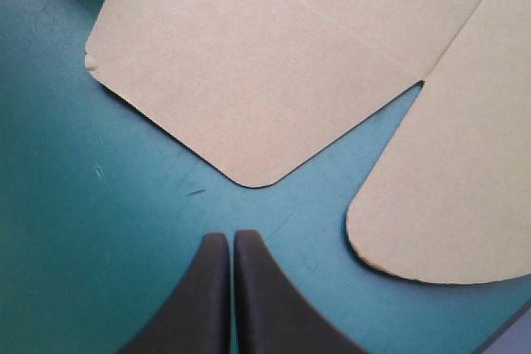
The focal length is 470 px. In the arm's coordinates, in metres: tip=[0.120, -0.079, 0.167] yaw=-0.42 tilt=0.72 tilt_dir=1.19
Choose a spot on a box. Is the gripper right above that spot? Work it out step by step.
Box: pixel (251, 82)
Spot straight below the gripper: (239, 288)
Gap right in the picture ≈ 0.011 m
Gap up in the picture ≈ 0.106 m
Picture right, in the arm's axes = (cos(yaw), sin(yaw)) = (cos(-0.42), sin(-0.42)) = (0.913, -0.408)
Picture up, in the arm's axes = (-sin(yaw), cos(yaw)) = (0.408, 0.913)
Move = gap right × picture right + gap up × picture up = 0.011 × (0.913, -0.408) + 0.106 × (0.408, 0.913) = (0.053, 0.092) m
New position = tip + move = (0.120, -0.079) + (0.053, 0.092) = (0.173, 0.013) m
Length of the move = √(0.053² + 0.092²) = 0.106 m
Lined up (within 0.02 m)? 0.106 ≥ 0.02, so no
